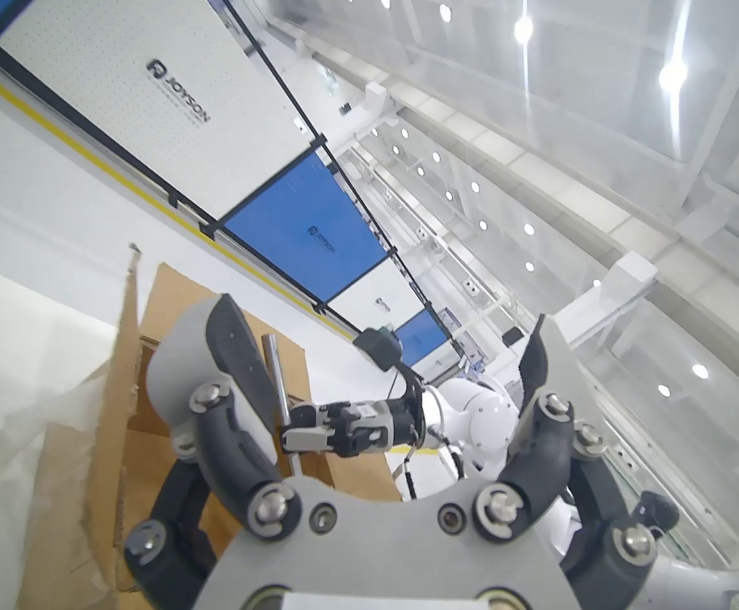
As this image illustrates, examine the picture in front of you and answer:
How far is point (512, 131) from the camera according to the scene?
21.192ft

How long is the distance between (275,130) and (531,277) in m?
7.163

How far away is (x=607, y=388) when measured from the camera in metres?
6.770

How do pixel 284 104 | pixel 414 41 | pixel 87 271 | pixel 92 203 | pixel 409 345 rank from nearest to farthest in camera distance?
pixel 87 271 → pixel 92 203 → pixel 284 104 → pixel 409 345 → pixel 414 41

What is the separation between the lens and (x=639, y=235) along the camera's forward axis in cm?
529.0

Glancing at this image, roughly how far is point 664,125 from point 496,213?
372.1cm

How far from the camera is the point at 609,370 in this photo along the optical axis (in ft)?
22.610

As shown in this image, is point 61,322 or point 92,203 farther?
point 92,203

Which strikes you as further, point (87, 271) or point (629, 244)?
point (629, 244)

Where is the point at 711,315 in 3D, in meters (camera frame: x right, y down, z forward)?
(5.874, 0.198, 4.542)

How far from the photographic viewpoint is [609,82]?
4391 millimetres

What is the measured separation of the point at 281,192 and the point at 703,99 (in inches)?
228.57

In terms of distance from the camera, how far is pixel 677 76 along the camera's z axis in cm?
355.7

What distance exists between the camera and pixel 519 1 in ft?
14.917

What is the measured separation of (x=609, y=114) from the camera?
15.456 feet

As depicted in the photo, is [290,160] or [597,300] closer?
[290,160]

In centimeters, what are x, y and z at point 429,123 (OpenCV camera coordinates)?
(158.9, -482.8, 792.1)

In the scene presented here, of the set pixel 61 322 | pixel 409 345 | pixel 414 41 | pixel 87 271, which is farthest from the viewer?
pixel 414 41

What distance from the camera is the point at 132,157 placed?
1.933m

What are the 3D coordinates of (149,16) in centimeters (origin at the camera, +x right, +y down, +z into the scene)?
(-116.8, -151.5, 151.9)

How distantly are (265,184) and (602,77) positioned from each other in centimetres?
571.4

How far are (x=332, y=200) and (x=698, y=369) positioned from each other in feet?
24.171

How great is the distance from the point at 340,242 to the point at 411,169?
20.957 feet
